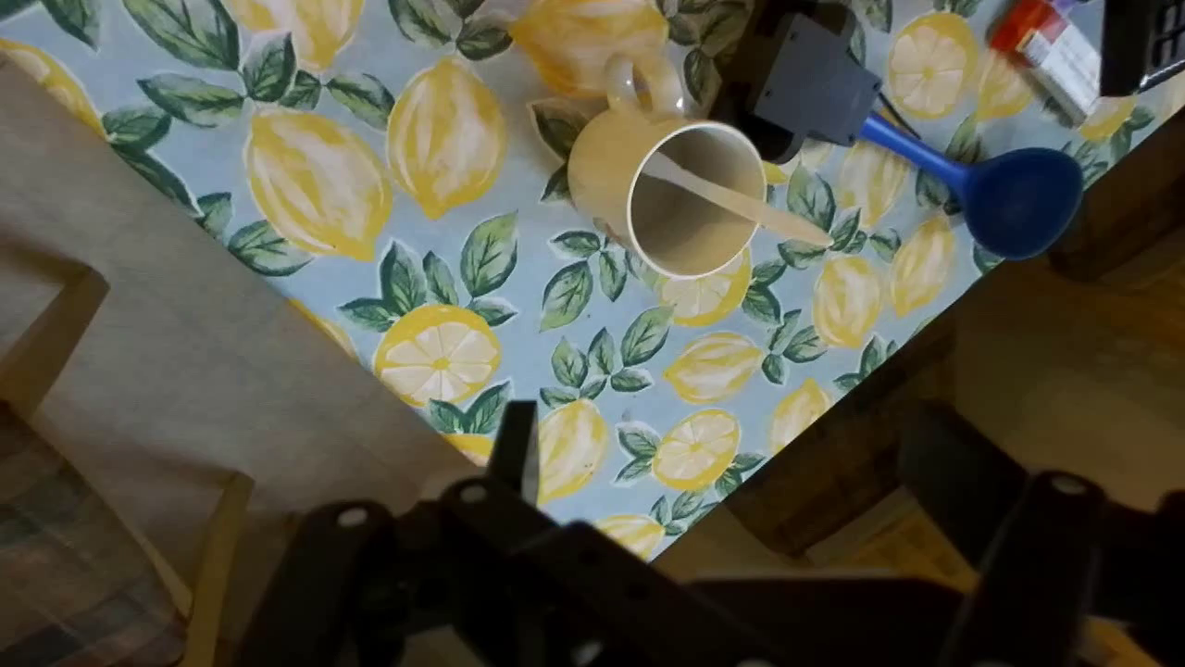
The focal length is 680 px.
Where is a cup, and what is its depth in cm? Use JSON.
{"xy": [685, 234], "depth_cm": 39.9}
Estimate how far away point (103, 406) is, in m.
1.13
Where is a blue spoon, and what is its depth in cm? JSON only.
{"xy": [1018, 191], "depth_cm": 51.8}
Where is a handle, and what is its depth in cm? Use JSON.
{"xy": [660, 77], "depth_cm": 34.4}
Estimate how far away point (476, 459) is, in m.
0.49
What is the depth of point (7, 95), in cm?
91.4
